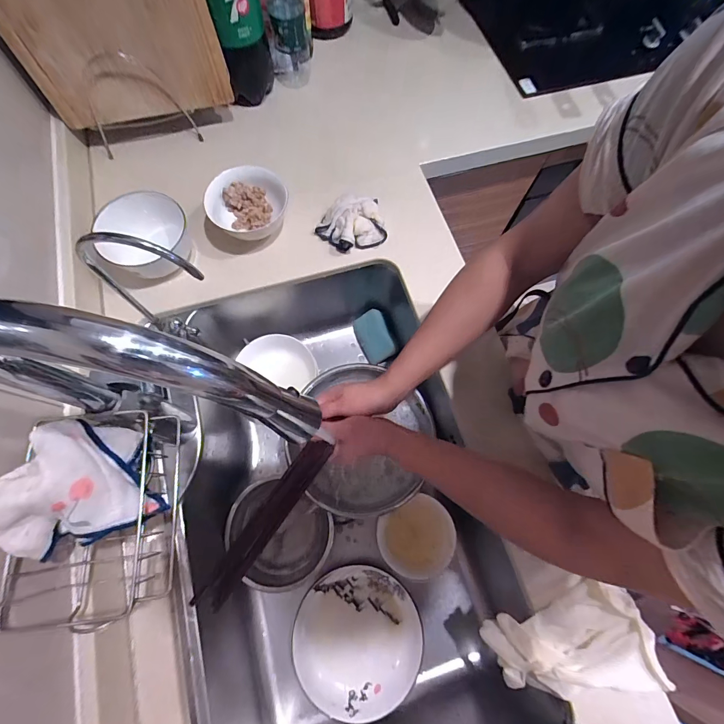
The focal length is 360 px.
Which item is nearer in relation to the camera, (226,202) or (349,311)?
(226,202)

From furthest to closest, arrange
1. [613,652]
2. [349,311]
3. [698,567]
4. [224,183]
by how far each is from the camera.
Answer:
[349,311], [224,183], [613,652], [698,567]

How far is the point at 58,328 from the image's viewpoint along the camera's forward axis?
0.169 m

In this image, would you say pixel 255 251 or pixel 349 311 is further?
pixel 349 311

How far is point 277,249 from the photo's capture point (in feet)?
1.962

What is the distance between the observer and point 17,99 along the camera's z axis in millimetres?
567

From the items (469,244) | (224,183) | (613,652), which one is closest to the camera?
(613,652)

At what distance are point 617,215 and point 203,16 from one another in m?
0.653

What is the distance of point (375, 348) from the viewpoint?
0.720 m

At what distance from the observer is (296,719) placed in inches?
21.77

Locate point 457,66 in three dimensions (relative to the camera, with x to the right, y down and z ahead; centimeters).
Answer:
(20.0, -61.6, 74.9)

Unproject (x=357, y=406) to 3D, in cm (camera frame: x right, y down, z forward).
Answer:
(-0.6, 5.4, 43.6)

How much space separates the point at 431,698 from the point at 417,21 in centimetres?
124.5

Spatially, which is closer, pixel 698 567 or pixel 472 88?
pixel 698 567

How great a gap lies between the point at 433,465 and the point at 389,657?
39.6 cm

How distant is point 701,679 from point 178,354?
110.5 centimetres

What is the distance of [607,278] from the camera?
25.8 centimetres

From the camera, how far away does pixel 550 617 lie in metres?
0.430

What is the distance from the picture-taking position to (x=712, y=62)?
201 millimetres

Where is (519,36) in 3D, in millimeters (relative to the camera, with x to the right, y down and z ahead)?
(321, -663, 732)

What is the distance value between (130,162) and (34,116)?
13.8cm

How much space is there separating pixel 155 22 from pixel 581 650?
3.286 ft

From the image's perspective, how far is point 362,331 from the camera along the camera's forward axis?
28.75 inches
